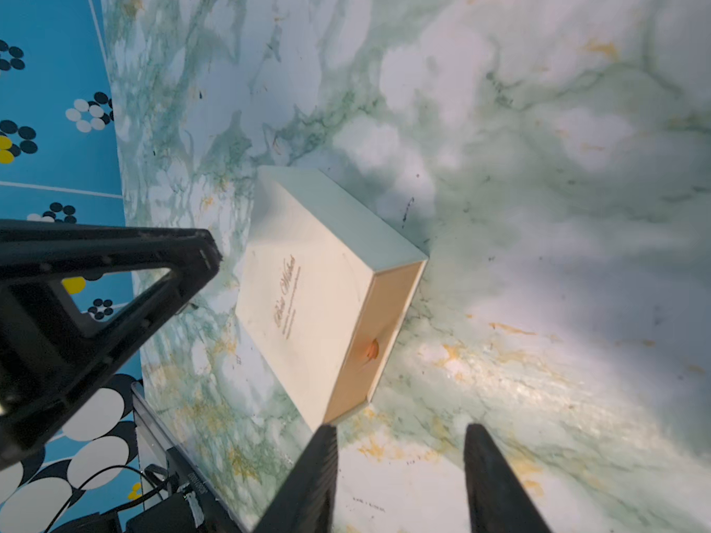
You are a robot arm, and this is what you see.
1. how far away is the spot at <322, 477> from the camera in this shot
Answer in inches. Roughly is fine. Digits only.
3
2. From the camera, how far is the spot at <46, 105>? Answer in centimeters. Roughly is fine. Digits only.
55
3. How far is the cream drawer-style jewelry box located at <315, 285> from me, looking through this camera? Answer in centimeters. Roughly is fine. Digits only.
16
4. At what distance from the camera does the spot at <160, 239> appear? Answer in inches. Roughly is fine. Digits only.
6
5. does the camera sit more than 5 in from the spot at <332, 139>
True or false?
true
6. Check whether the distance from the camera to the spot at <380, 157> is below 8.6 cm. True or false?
false
